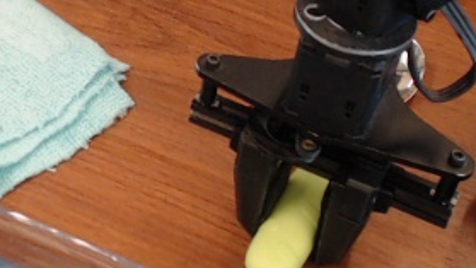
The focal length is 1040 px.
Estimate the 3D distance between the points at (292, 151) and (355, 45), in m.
0.068
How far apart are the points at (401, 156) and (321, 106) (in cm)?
3.2
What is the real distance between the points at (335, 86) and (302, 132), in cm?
2.5
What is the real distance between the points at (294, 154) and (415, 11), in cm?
8.7
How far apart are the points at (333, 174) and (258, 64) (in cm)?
4.8
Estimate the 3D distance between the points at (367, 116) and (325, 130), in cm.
1.7
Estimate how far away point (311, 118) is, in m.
0.354
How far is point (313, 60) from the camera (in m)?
0.338
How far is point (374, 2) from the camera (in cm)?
31.0
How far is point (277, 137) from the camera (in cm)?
37.6
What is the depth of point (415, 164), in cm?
34.9
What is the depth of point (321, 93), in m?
0.345
